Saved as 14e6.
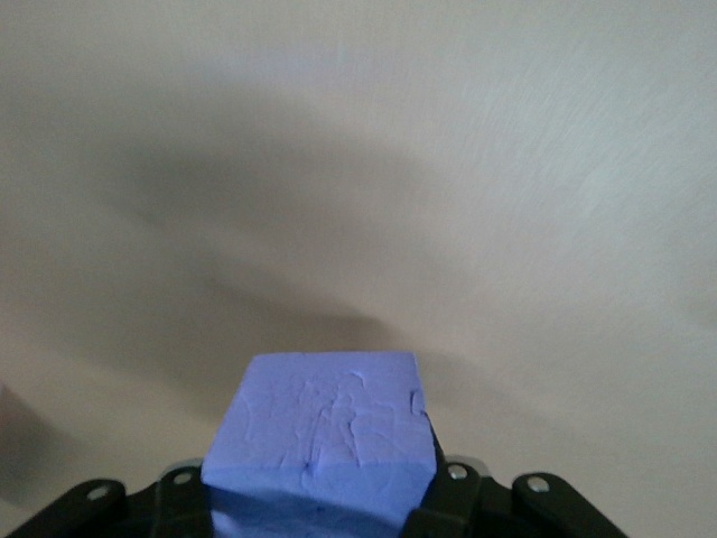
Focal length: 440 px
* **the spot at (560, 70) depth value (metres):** 0.16
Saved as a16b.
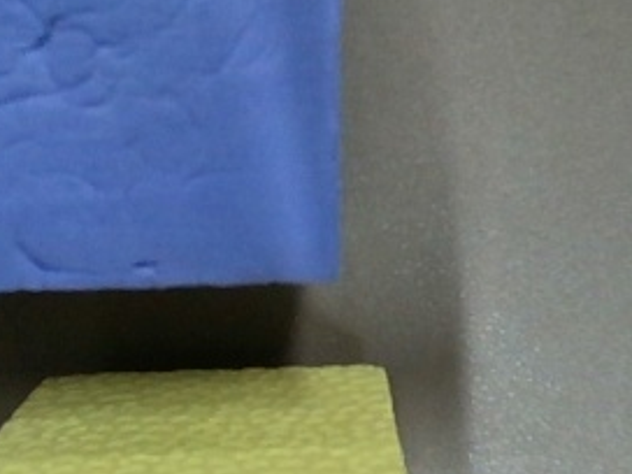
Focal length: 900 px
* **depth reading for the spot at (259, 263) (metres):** 0.10
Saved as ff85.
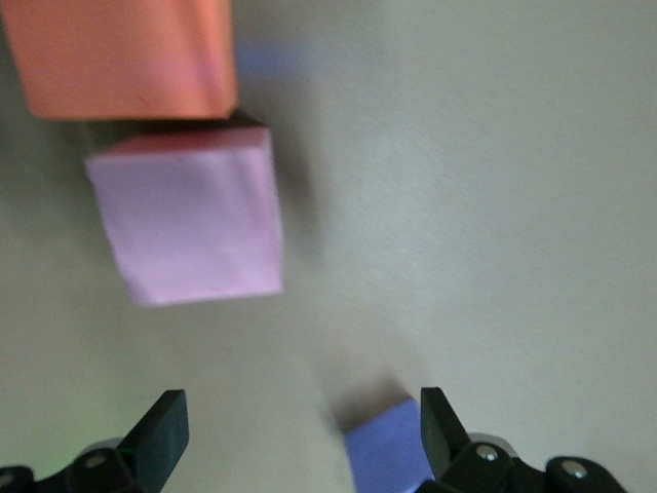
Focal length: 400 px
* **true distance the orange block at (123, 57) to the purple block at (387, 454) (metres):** 0.26
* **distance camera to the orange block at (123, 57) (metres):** 0.12
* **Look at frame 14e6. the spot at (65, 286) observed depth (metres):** 0.20
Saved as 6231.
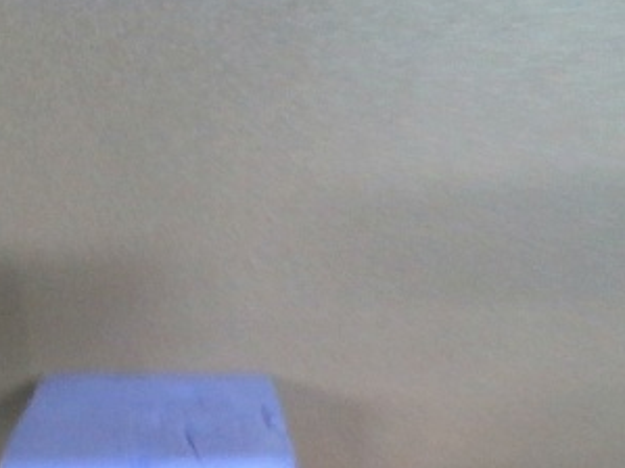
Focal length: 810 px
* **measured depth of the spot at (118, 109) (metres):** 0.20
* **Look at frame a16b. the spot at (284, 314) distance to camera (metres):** 0.17
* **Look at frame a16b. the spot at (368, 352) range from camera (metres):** 0.17
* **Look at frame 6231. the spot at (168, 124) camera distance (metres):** 0.21
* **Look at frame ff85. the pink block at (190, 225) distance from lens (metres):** 0.14
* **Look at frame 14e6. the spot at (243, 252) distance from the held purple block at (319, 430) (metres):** 0.10
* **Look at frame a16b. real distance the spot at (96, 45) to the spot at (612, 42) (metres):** 0.10
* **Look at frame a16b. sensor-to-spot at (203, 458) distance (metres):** 0.12
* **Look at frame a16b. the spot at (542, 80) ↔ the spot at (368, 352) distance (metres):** 0.06
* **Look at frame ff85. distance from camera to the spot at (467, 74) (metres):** 0.20
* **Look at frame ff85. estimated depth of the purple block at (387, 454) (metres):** 0.26
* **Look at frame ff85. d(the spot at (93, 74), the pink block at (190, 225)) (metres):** 0.06
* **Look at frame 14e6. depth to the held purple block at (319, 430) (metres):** 0.11
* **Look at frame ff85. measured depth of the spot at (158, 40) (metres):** 0.12
